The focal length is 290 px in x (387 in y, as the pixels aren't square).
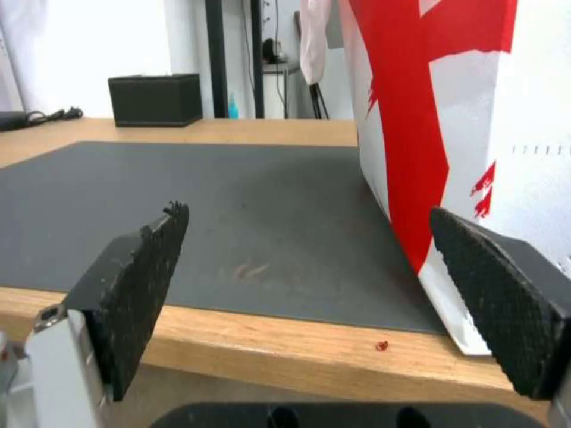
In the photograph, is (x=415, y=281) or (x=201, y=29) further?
(x=201, y=29)

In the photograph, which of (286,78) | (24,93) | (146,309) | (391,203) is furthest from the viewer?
(286,78)

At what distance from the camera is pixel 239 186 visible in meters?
0.413

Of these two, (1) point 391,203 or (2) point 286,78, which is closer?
(1) point 391,203

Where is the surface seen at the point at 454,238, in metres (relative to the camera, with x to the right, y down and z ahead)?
(0.062, 0.007, 0.107)

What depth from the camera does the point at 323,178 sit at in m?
0.432

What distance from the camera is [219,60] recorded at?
0.948 meters

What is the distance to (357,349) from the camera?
0.202m

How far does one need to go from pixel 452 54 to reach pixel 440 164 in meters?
0.051

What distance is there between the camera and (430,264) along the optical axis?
0.209m

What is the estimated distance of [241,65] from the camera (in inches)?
57.75

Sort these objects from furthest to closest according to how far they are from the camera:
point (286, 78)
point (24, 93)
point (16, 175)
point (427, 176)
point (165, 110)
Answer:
point (286, 78), point (24, 93), point (165, 110), point (16, 175), point (427, 176)

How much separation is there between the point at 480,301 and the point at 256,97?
4.929 feet

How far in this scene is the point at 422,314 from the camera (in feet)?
0.728

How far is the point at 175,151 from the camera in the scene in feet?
1.859

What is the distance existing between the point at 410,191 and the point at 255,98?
1.380m

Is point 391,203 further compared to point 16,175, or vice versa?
point 16,175

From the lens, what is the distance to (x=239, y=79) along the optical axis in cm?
145.5

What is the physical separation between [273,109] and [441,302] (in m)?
1.790

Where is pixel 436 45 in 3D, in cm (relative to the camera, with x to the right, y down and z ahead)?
(9.6, -8.0, 18.3)

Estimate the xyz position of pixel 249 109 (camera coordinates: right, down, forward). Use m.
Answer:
(-0.202, -0.433, 1.611)

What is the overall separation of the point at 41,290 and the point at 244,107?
1377 millimetres

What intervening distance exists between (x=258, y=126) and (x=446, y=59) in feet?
1.979
